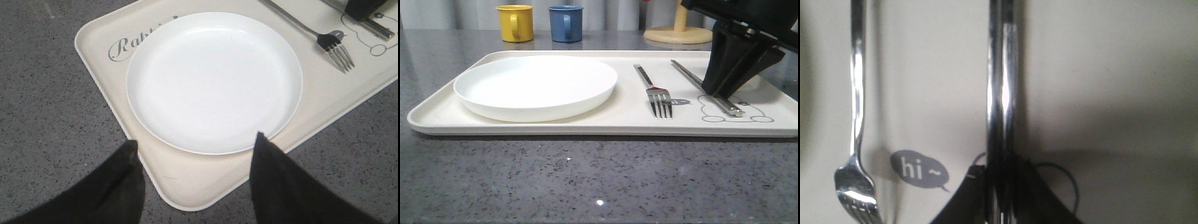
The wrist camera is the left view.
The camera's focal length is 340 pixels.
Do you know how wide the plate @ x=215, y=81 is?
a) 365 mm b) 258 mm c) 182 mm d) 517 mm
c)
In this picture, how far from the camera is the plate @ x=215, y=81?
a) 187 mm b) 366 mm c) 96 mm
b)
